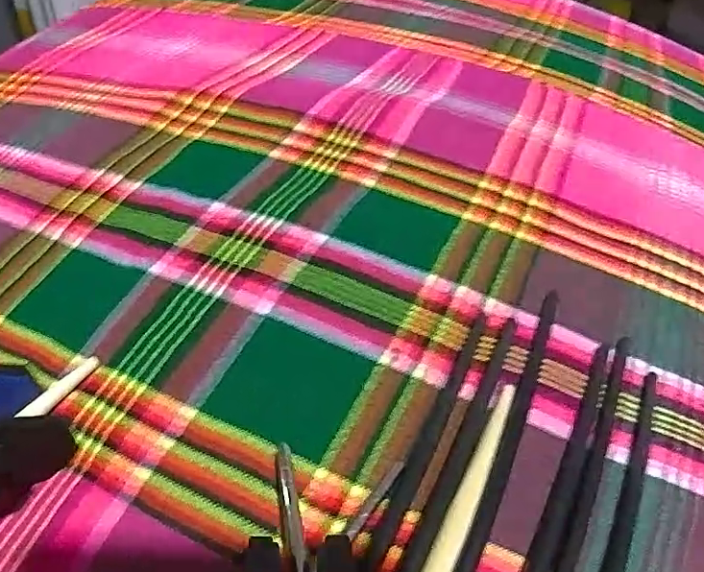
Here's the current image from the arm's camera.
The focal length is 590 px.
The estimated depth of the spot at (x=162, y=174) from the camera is 0.226 m.
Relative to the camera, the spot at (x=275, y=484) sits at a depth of 0.139 m.
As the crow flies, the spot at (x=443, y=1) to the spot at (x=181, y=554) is 0.406 m.
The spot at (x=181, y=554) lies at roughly 0.124 m from the camera.
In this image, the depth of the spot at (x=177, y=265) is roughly 0.190 m.
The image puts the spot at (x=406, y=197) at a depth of 0.220 m.
